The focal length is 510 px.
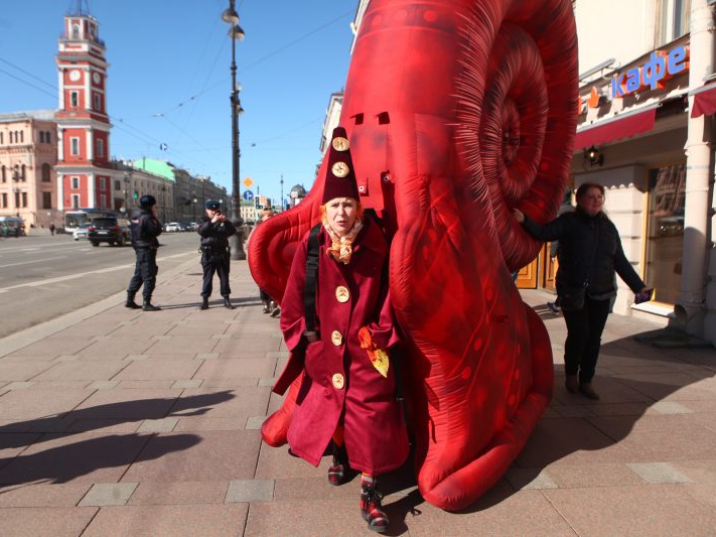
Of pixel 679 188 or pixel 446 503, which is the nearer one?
pixel 446 503

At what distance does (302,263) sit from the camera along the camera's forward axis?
2.68 metres

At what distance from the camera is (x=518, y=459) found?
10.7 ft

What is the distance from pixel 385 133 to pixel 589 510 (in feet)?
7.39

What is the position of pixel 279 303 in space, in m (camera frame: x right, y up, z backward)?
(-0.45, -0.20, -2.95)

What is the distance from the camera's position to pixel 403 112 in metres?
2.81

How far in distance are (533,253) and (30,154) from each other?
3184 inches

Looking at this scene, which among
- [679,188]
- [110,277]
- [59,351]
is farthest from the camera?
[110,277]

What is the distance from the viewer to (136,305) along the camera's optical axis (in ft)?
28.8

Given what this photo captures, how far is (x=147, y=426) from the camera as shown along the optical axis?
368 cm

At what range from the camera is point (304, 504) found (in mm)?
2721

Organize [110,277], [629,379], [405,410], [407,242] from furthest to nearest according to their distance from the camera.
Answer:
[110,277], [629,379], [405,410], [407,242]

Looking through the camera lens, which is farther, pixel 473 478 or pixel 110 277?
pixel 110 277

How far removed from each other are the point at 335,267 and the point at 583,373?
2.84 metres

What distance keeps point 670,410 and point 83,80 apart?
3012 inches

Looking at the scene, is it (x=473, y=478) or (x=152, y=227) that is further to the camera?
(x=152, y=227)

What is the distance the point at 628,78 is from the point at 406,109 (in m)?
6.50

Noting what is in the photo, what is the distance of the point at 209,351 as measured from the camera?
5.92 m

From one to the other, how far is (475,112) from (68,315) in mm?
7538

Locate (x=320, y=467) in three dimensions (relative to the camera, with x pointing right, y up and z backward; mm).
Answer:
(-230, -1225, -3156)

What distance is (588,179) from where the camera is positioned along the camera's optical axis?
30.4 ft

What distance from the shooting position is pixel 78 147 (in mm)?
66704

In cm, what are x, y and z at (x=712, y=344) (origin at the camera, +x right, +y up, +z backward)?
(413, -88, -615)
